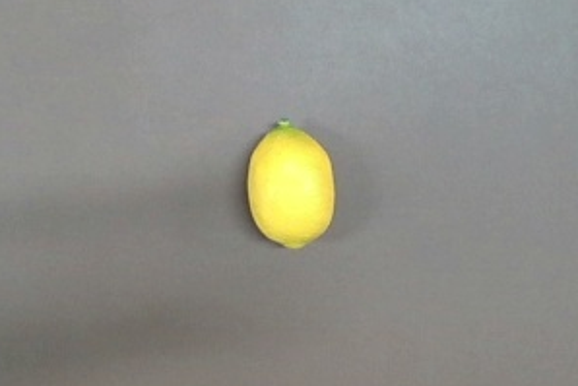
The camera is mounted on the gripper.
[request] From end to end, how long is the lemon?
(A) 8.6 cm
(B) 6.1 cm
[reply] (A) 8.6 cm
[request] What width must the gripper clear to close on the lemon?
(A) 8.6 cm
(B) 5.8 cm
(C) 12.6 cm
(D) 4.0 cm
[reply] (B) 5.8 cm
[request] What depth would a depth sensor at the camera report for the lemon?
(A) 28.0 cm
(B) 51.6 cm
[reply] (B) 51.6 cm
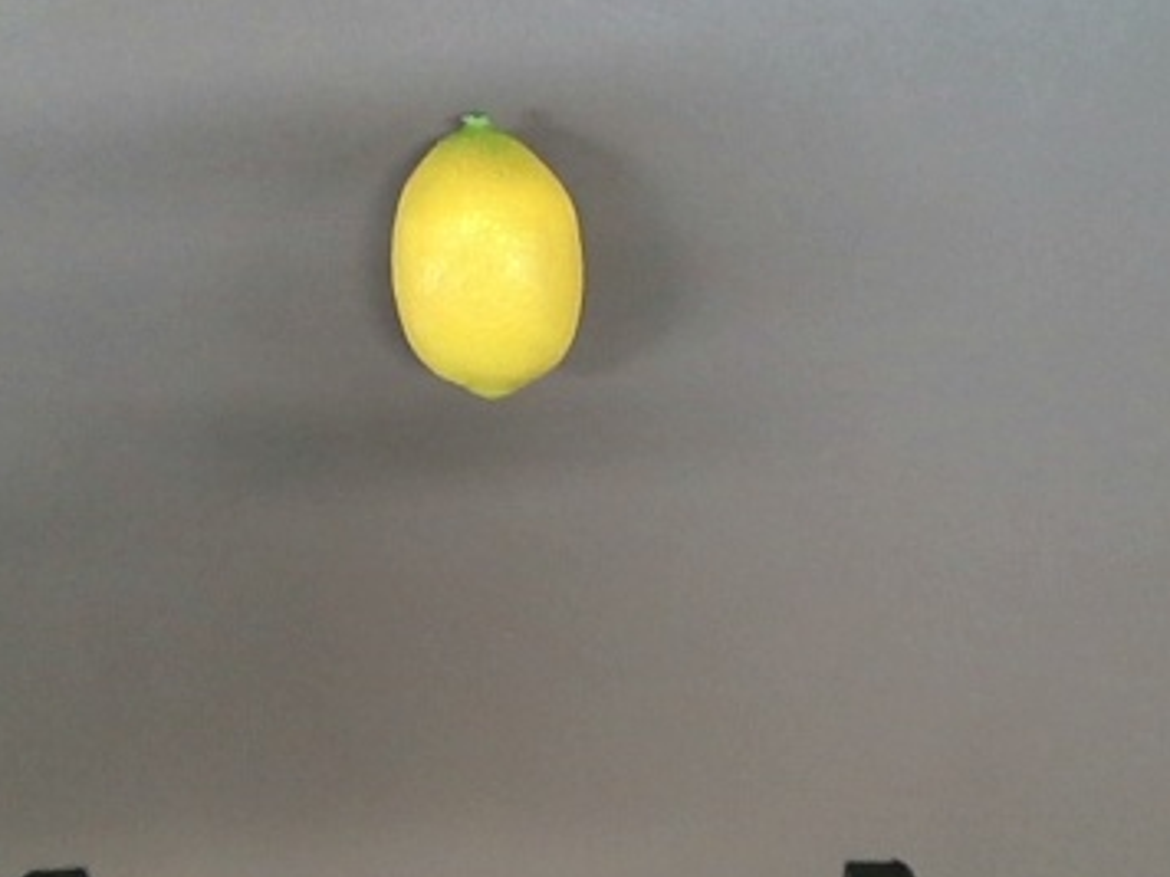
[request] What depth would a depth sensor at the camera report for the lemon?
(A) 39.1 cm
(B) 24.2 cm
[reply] (A) 39.1 cm
